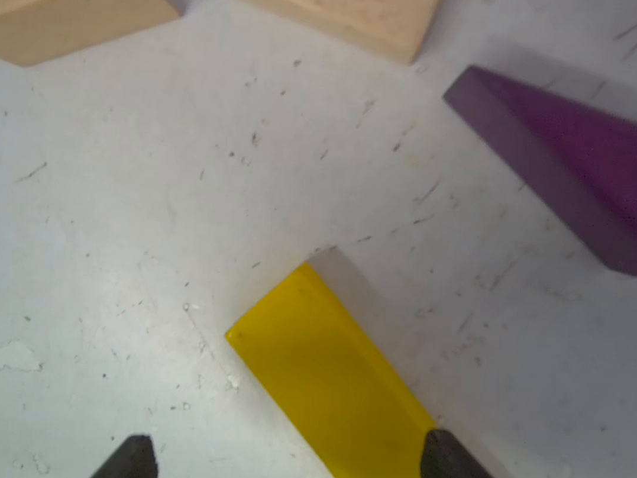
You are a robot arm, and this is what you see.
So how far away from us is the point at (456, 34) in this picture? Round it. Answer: 5 inches
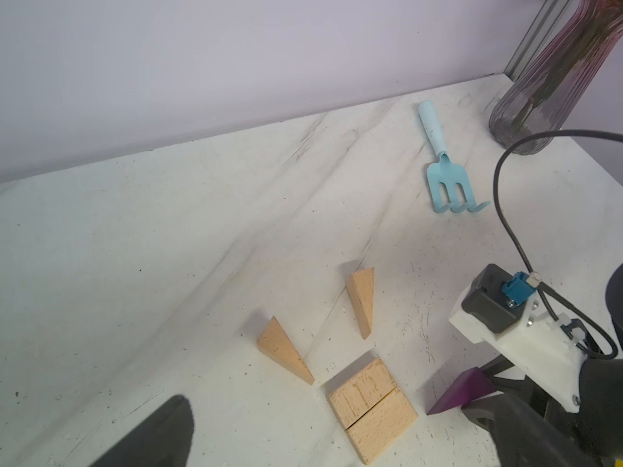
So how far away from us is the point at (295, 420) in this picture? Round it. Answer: 11 inches
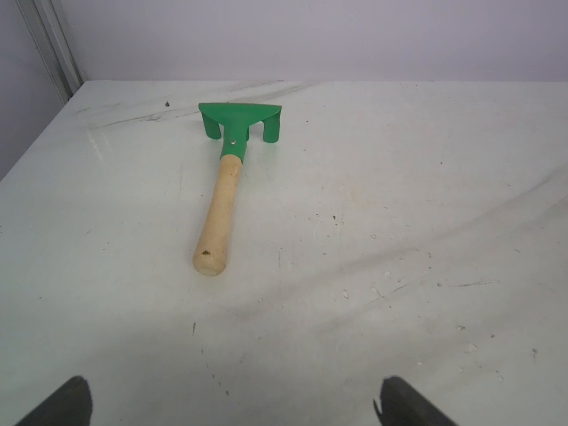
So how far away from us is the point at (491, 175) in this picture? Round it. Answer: 11 inches
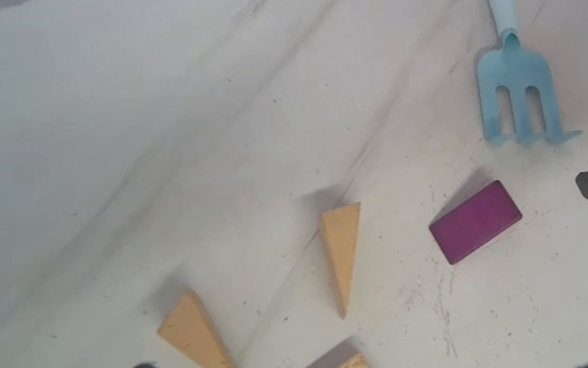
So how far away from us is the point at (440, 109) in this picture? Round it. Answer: 14 inches
